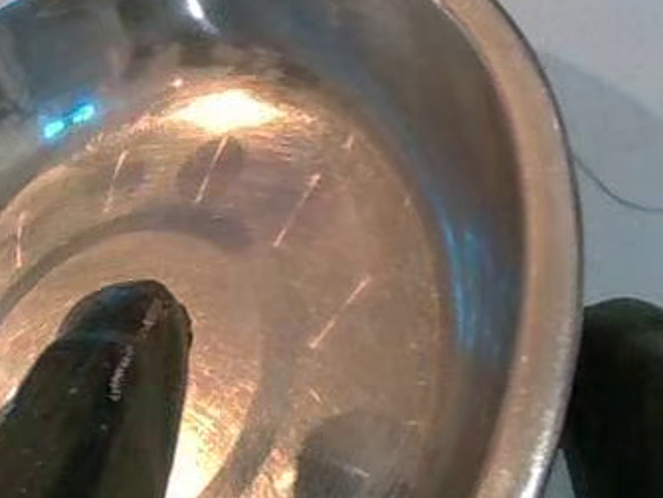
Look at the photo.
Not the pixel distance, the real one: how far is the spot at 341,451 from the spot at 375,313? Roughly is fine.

Straight line: 2 centimeters.

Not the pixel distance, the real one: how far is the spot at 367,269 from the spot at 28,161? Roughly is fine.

Straight line: 8 centimeters.

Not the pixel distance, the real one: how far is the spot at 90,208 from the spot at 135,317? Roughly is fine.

Straight line: 9 centimeters.

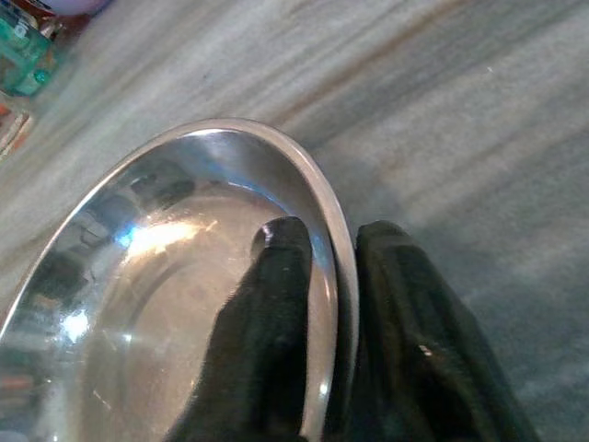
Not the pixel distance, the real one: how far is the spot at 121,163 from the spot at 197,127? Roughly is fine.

Straight line: 4 centimeters.

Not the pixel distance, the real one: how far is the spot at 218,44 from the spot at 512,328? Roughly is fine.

Straight line: 21 centimeters.

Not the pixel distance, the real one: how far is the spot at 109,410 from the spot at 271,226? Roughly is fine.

Straight line: 12 centimeters.

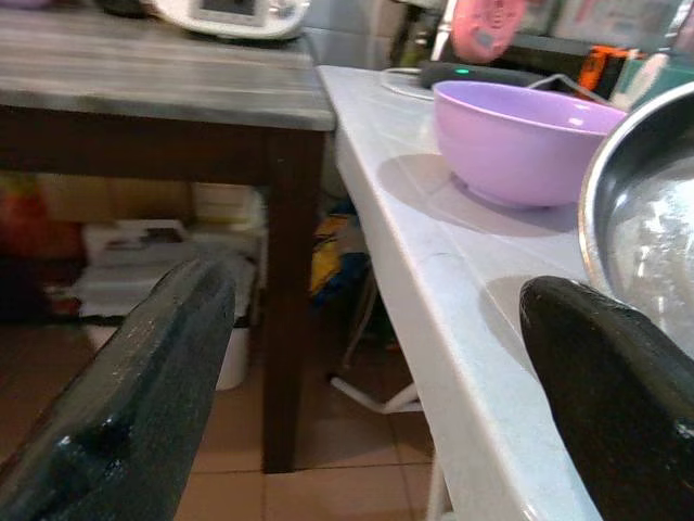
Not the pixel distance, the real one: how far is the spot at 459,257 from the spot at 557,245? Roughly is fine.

Straight line: 7 centimeters.

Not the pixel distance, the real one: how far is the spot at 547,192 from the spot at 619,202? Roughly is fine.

Straight line: 9 centimeters.

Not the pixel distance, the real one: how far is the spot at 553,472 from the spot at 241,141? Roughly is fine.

Straight line: 40 centimeters.

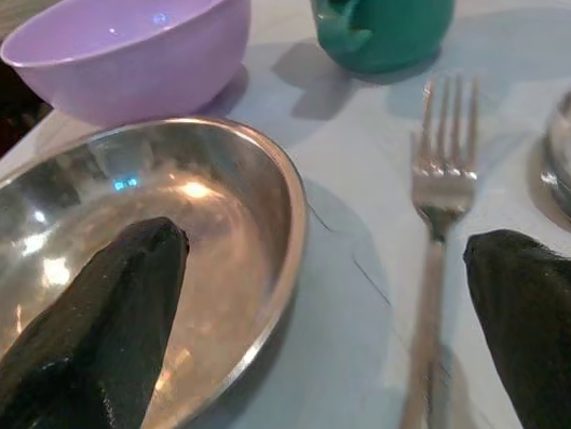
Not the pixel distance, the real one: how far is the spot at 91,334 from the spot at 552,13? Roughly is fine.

Straight line: 30 centimeters.

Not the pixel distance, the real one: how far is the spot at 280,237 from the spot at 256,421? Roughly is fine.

Straight line: 6 centimeters.

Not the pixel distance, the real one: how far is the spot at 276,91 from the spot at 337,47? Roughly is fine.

Straight line: 6 centimeters.

